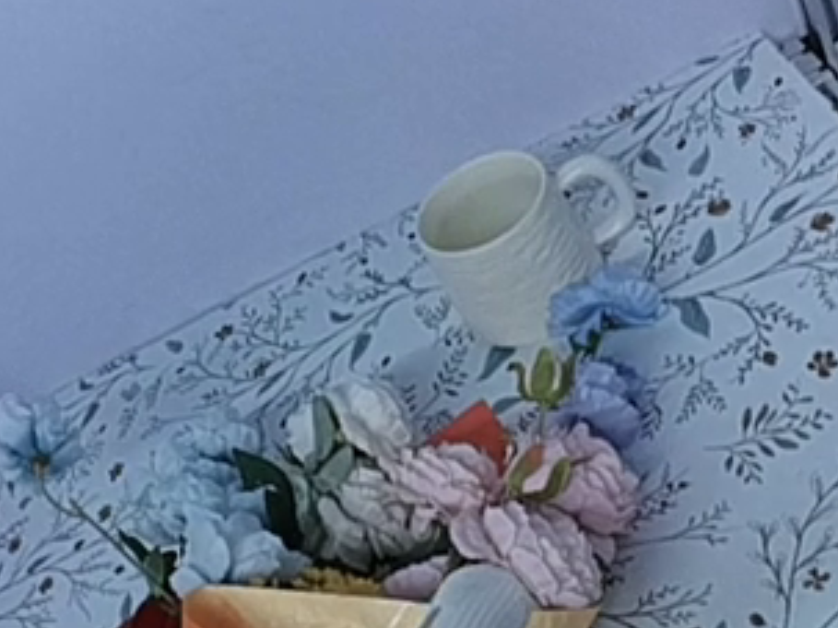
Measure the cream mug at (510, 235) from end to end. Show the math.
True size ≈ 11.3 cm
Edge pixels: (456, 306), (569, 159)
Size in the image = √((569 - 456)² + (306 - 159)²) = 185 px
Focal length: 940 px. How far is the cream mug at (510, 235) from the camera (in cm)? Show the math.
Distance from the camera = focal length · true size / size in the image = 940 · 11.3 / 185 = 57.4 cm
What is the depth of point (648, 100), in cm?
71.3
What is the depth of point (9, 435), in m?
0.517
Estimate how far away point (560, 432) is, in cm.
44.9
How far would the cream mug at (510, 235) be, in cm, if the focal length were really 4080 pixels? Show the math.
Distance from the camera = focal length · true size / size in the image = 4080 · 11.3 / 185 = 249.2 cm
